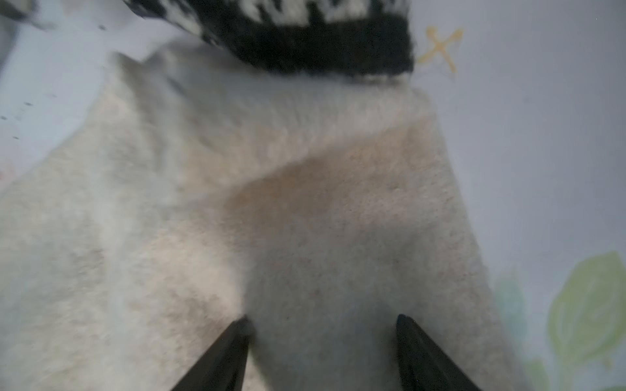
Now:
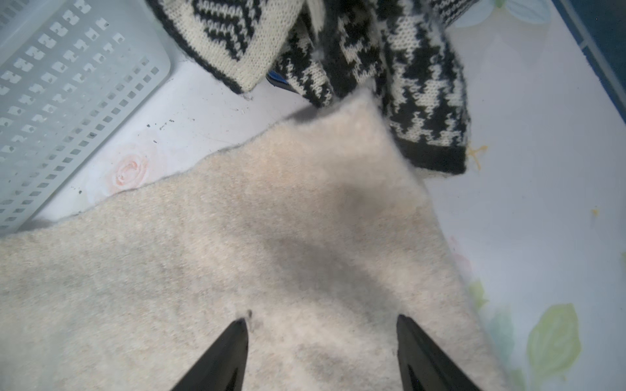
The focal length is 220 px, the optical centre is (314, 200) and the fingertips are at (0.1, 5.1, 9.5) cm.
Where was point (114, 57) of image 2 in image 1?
out of view
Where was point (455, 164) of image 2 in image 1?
[388, 51]
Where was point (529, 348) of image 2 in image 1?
[550, 328]
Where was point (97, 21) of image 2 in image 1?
out of view
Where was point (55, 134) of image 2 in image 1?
out of view
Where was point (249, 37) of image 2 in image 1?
out of view
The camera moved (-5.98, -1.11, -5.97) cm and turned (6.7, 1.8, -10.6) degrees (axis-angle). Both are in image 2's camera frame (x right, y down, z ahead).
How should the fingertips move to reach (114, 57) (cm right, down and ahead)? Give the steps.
In image 1: out of view, so can't triangulate
Depth ≈ 18.0 cm
Right of the camera ≈ -16.4 cm
Down from the camera ≈ -10.9 cm
Offset = (right, down, depth) - fingertips = (-16.4, -10.9, 18.0) - (0.1, 5.1, 9.5) = (-16.5, -16.0, 8.5) cm
Between the fingers? no
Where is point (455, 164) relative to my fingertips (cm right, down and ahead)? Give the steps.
In image 1: (388, 51)
Lens distortion: small
With the camera's turn undone = (388, 51) rotated by (-6.7, -1.8, 10.6) degrees = (398, 101)
Parallax in y = 101 - 164 = -63 px
Pixels from centre = 101 - 200 = -99 px
Depth = (focal length × move down - pixels from centre × move ahead) / parallax = (220 × (-1.11) - (-99) × (-5.97)) / (-63) = (-244.2 - 591.03) / (-63) = -835.23 / (-63) = 13.3 cm
Right of the camera = (x - centre x) × depth / focal length = (455 - 314) × 13.3 / 220 = 8.5 cm
Down from the camera = (y - centre y) × depth / focal length = (164 - 200) × 13.3 / 220 = -2.2 cm
Offset = (right, down, depth) - fingertips = (8.5, -2.2, 13.3) - (0.1, 5.1, 9.5) = (8.4, -7.3, 3.8) cm
Between the fingers? no
